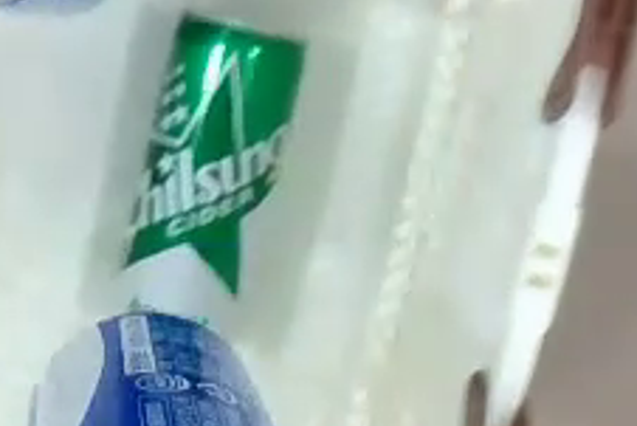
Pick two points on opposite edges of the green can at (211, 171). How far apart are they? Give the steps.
Physical size ≈ 5.0 cm
Opposite edges: (147, 156), (275, 187)
Apparent size = √((275 − 147)² + (187 − 156)²) = 132 px
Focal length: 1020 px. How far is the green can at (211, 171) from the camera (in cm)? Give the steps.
Depth = focal length × physical size ÷ apparent size = 1020 × 5.0 ÷ 132 = 38.6 cm
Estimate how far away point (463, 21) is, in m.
0.35
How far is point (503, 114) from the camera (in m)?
0.28
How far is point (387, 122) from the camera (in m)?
0.41
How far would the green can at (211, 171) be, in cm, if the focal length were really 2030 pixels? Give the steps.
Depth = focal length × physical size ÷ apparent size = 2030 × 5.0 ÷ 132 = 76.9 cm
